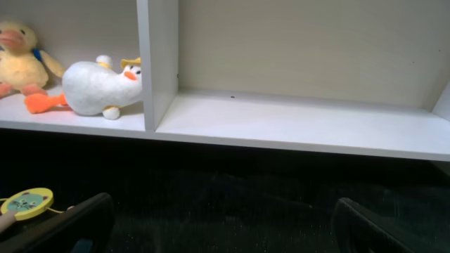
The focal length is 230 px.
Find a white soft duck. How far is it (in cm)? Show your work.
Pixel: (100, 91)
Opposite edges: (82, 114), (85, 62)
Size in the image = sqrt((85 - 82)**2 + (114 - 62)**2) = 52 px
Actual size ~ 8.3 cm
Depth = focal length * actual size / size in the image = 230 * 8.3 / 52 = 36.7 cm
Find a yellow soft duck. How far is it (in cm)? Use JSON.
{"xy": [24, 76], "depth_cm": 41.4}
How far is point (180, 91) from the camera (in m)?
0.496
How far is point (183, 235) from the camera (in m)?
0.306
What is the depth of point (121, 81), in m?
0.358
